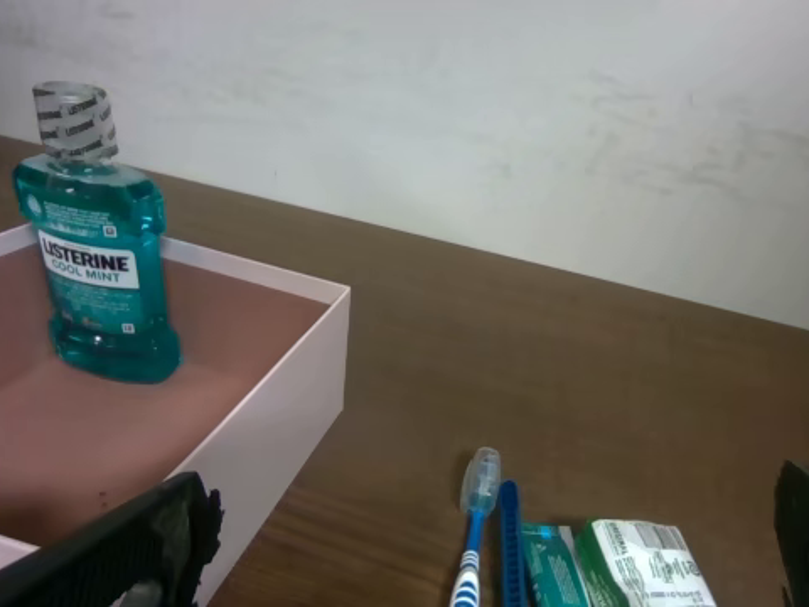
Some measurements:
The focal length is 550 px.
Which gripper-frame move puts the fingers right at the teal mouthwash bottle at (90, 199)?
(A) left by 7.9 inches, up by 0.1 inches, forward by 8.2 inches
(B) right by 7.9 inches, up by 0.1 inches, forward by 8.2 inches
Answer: A
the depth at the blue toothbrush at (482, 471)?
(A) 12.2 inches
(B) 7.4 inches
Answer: A
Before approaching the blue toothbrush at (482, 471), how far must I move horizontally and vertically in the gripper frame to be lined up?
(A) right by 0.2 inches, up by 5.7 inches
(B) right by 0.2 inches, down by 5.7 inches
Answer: B
